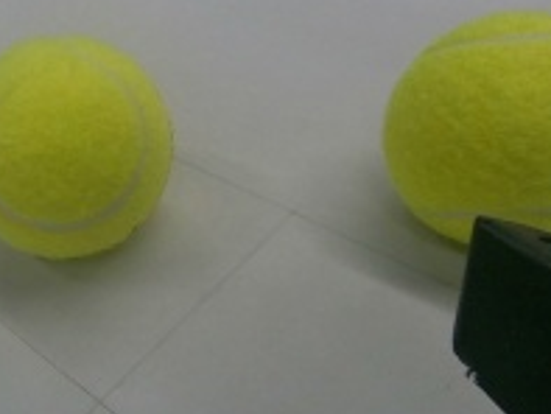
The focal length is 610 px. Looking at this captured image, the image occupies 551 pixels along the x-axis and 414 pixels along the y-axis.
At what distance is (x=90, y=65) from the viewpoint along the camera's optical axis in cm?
15.9

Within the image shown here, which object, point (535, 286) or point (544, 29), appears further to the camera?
point (544, 29)

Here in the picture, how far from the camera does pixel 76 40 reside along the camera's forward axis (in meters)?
0.169

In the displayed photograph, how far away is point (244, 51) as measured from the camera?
293 millimetres

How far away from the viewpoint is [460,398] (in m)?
0.164

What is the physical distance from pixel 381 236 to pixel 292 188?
35 mm

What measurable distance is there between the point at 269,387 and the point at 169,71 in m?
0.167

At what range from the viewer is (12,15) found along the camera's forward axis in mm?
318

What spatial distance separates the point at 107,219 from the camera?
6.43 inches

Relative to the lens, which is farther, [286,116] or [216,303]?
[286,116]

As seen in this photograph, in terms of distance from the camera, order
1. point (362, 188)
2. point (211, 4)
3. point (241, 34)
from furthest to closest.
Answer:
1. point (211, 4)
2. point (241, 34)
3. point (362, 188)

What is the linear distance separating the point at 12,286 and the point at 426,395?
0.399ft

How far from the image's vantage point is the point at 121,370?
16.0 centimetres

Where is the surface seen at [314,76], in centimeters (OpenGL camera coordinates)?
(1.6, 5.8, -27.9)

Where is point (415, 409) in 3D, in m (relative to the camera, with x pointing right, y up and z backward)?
(0.034, -0.051, -0.160)

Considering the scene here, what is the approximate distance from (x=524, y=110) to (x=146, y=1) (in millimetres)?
234

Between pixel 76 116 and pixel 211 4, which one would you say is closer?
pixel 76 116

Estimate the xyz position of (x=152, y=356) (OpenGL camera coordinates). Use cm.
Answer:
(-3.4, -4.1, -16.4)

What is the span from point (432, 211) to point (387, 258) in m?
0.022

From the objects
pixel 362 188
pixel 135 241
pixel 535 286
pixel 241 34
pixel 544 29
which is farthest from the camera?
pixel 241 34

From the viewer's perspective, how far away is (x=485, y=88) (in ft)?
0.542

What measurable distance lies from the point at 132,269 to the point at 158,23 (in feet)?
0.567

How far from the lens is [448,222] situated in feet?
0.605
